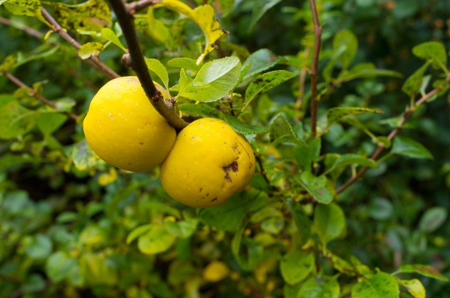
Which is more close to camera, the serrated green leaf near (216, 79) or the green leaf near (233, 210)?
the serrated green leaf
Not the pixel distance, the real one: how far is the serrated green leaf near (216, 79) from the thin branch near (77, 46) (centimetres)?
10.2 centimetres
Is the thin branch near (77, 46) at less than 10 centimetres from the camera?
no
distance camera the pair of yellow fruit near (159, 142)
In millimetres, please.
260 millimetres
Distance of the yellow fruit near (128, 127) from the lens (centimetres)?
25.2 centimetres
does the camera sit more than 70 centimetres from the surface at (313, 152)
no
